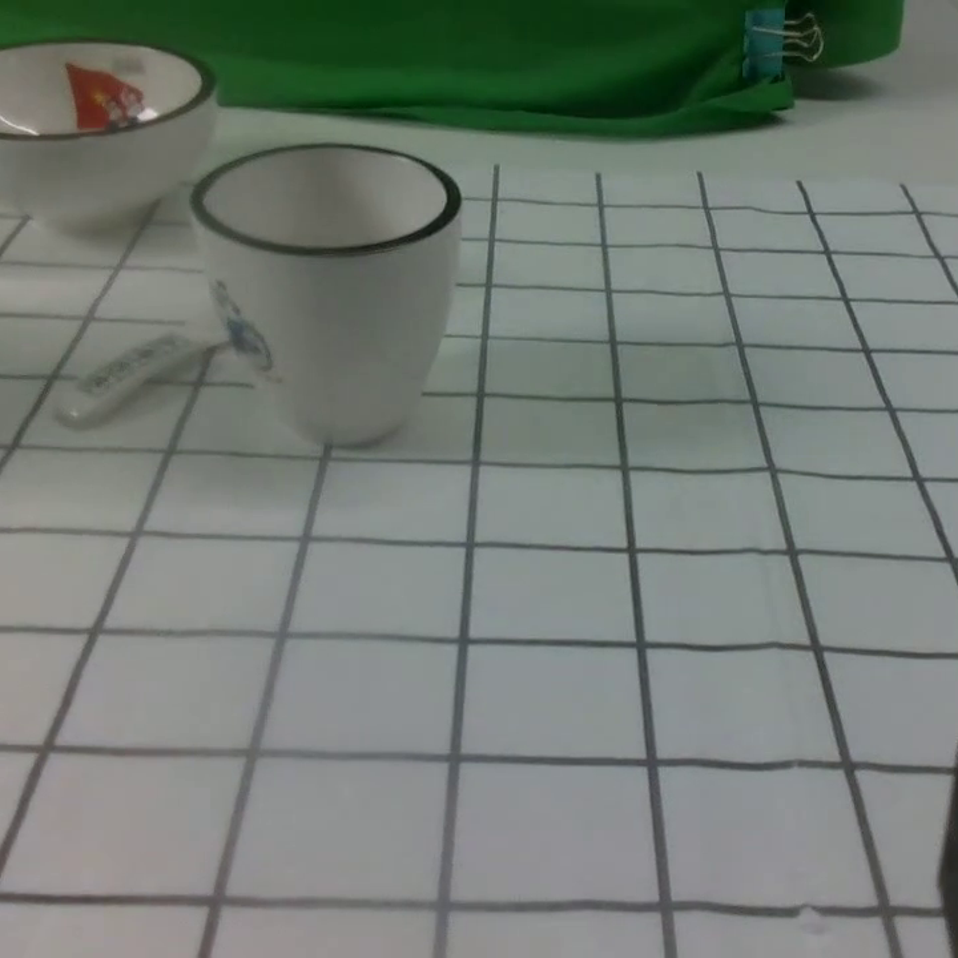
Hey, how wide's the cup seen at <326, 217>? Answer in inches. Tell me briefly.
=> Somewhere near 2.8 in.
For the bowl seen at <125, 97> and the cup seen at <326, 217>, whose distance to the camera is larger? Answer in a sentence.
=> The bowl is further.
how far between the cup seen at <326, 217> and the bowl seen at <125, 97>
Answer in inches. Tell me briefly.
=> Close to 7.5 in.
